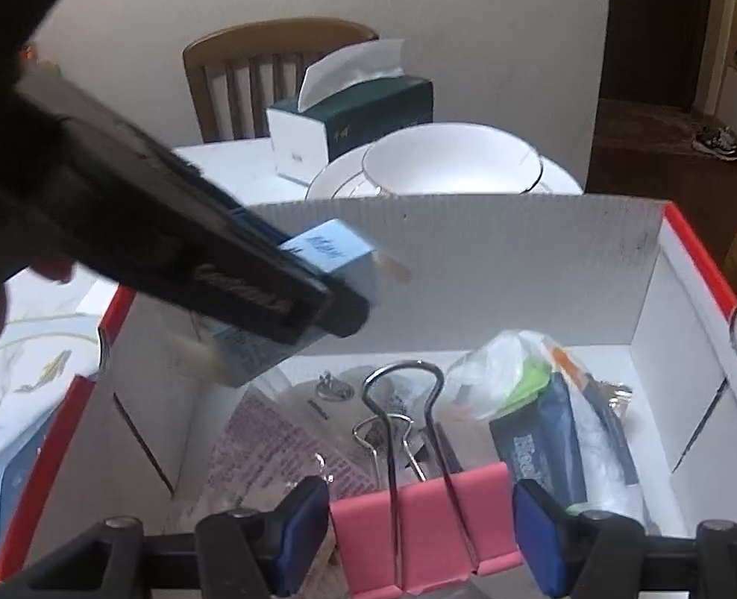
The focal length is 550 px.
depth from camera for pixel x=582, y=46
~110.2 centimeters.
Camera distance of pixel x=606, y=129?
~239.5 centimeters.
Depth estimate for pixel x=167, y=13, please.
~109.3 centimeters.
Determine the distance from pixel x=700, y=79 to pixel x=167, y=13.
~269.8 centimeters.
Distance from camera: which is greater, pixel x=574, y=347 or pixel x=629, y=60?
Pixel x=629, y=60.
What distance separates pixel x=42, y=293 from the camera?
~44.1 centimeters.
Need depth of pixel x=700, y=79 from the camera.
~248.7 centimeters.
